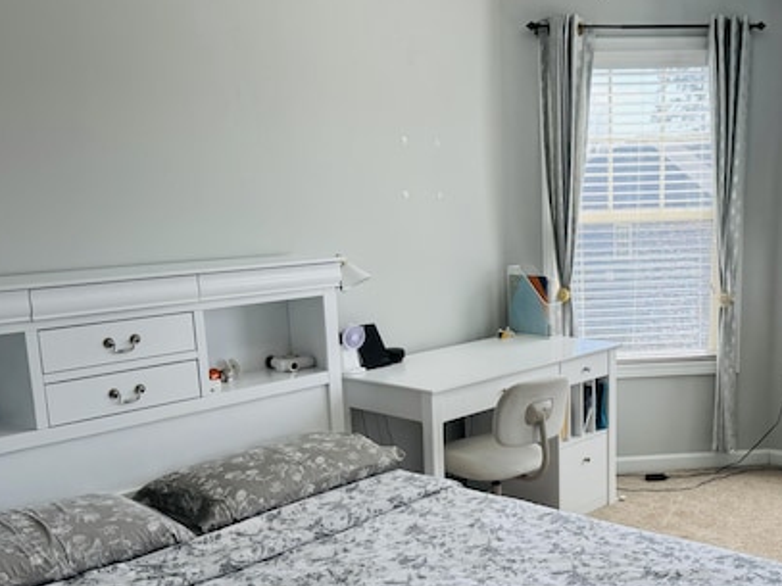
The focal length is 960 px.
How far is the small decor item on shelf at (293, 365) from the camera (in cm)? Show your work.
Edges: (265, 364), (315, 363)
Actual size ~ 18.7 cm
Size in pixels = sqrt((315 - 265)**2 + (364 - 363)**2) = 50 px
Distance = focal length * actual size / size in pixels = 960 * 18.7 / 50 = 359.0 cm
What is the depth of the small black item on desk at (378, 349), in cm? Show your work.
Edges: (357, 351), (405, 351)
Actual size ~ 19.1 cm
Size in pixels = 405 - 357 = 48 px
Distance = focal length * actual size / size in pixels = 960 * 19.1 / 48 = 382.0 cm
